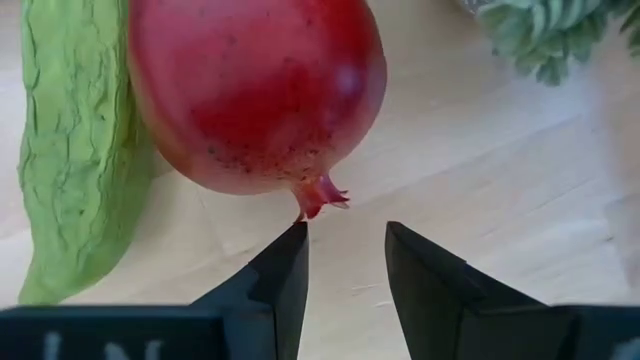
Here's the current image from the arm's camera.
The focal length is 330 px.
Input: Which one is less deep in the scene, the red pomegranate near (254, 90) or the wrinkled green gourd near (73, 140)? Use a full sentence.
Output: Measured from the camera, the closer of the red pomegranate near (254, 90) and the wrinkled green gourd near (73, 140) is the red pomegranate.
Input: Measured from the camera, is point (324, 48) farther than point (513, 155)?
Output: no
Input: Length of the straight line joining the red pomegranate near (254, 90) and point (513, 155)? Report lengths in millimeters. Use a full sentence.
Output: Going straight from the red pomegranate near (254, 90) to point (513, 155) covers 133 mm.
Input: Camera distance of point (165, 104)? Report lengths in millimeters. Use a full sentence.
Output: Point (165, 104) lies at roughly 83 mm from the camera.
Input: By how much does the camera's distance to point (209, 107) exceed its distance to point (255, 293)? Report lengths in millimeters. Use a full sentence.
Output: The difference in camera distance, point (209, 107) minus point (255, 293), is 21 mm.
